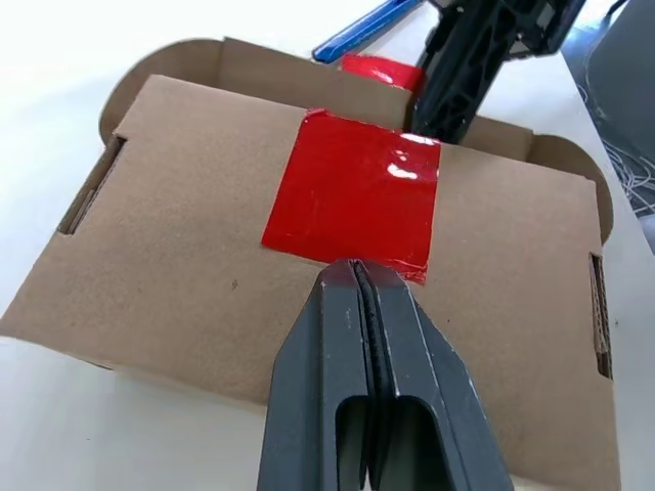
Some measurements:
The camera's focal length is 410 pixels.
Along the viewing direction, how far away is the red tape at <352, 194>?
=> ~4.6 inches
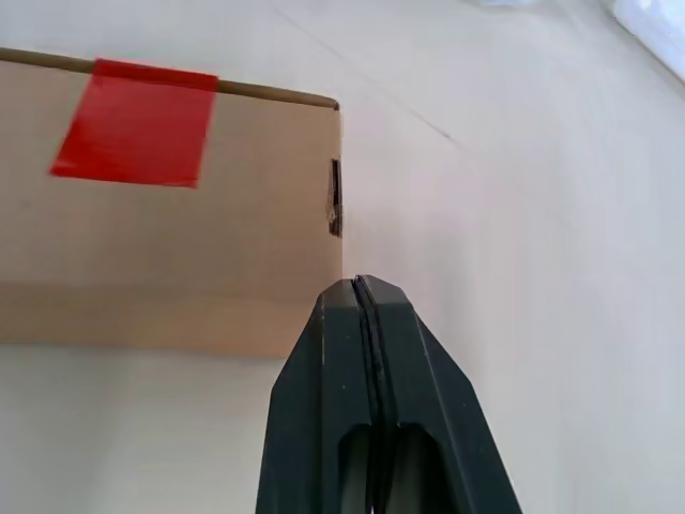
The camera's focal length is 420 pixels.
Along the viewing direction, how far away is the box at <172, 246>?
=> ~4.1 inches
